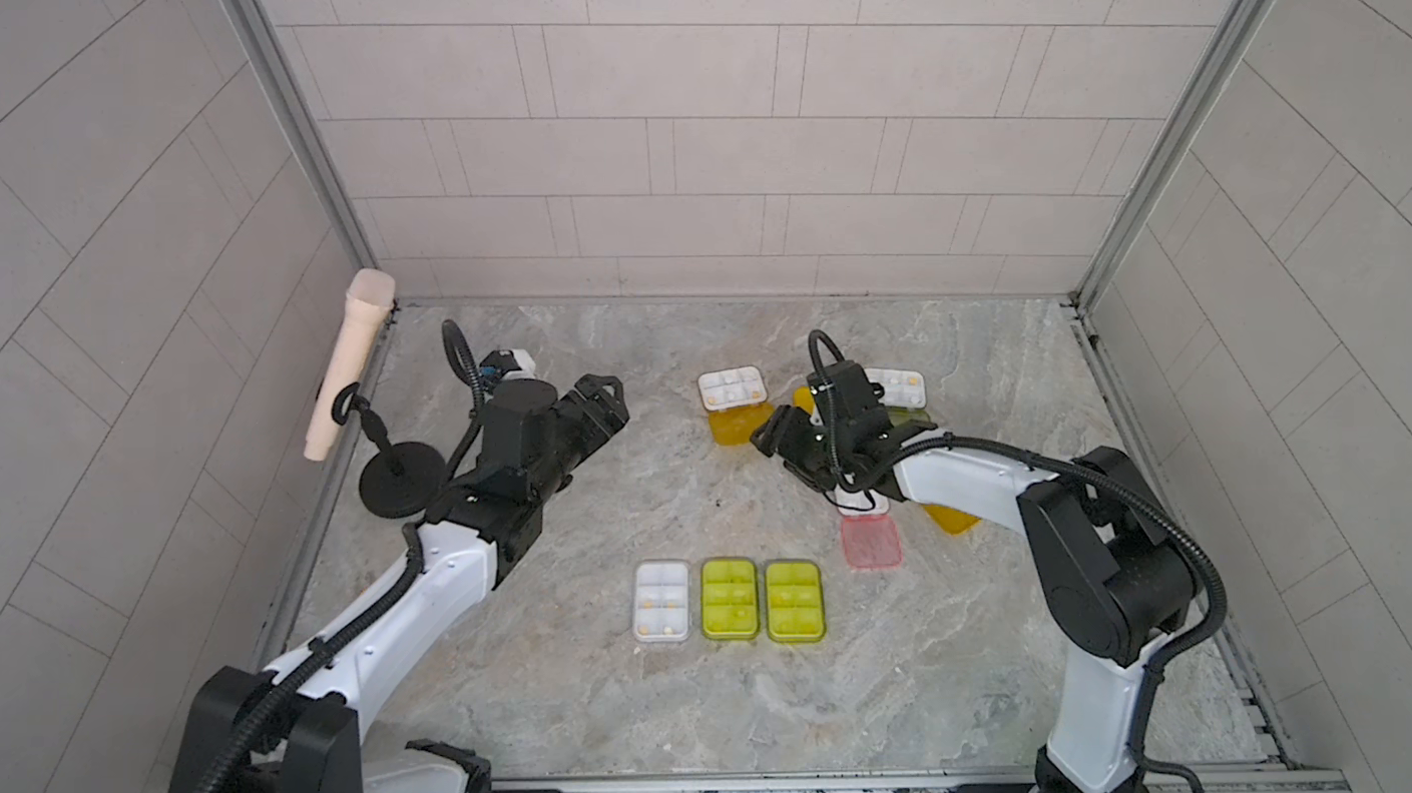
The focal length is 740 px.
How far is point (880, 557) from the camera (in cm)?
93.9
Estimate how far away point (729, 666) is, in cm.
84.9
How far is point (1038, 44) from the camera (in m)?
0.94
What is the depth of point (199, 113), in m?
0.82
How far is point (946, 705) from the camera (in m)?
0.82
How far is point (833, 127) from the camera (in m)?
1.03
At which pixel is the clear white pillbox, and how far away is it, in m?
(660, 583), 0.898 m
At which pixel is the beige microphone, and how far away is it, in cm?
(371, 292), 79.4 cm
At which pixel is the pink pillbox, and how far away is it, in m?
(869, 541), 0.954 m
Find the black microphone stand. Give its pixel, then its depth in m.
(399, 481), 0.987 m
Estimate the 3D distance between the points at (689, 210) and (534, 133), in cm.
25.5
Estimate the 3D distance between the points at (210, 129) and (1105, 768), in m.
1.11
